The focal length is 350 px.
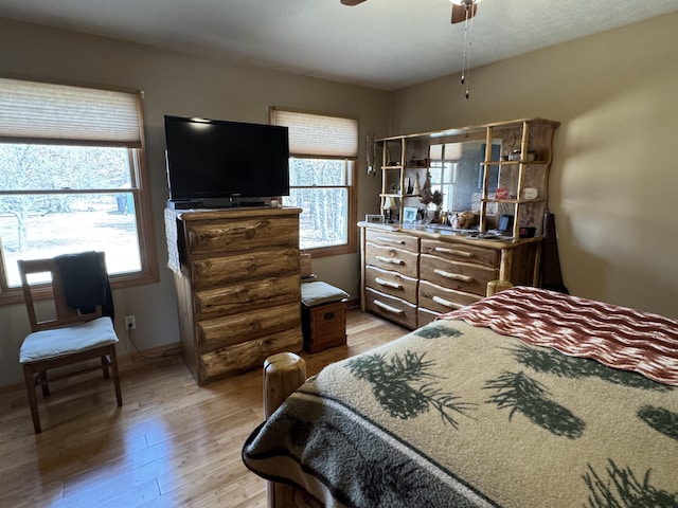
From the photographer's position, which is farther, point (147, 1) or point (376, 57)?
point (376, 57)

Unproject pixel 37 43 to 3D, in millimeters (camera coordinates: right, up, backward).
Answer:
(-1959, 1367, -2307)

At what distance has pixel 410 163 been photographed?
3791 mm

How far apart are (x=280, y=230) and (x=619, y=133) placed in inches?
98.3

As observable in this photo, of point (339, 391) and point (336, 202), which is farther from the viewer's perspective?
point (336, 202)

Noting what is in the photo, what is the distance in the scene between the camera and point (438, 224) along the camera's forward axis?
358 cm

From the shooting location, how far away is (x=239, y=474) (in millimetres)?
1791

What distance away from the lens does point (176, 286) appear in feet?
9.46

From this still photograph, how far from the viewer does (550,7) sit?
6.93ft

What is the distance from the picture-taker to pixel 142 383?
8.54 ft

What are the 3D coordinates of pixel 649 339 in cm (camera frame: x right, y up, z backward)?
(128, -35, -146)

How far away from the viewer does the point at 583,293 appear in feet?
9.01

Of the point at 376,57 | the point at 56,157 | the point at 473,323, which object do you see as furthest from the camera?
the point at 376,57

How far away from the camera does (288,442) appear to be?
3.61 feet

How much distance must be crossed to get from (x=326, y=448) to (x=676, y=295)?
260cm

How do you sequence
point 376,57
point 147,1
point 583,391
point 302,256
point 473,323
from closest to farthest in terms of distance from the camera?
1. point 583,391
2. point 473,323
3. point 147,1
4. point 376,57
5. point 302,256

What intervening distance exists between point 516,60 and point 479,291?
1932 millimetres

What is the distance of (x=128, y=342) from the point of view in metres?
2.88

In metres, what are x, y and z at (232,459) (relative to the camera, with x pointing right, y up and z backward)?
(-0.57, -1.10, -1.89)

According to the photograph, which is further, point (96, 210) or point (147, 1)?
point (96, 210)

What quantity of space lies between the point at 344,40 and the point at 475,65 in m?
1.29

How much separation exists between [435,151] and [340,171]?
3.40 feet

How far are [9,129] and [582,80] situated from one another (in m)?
3.92
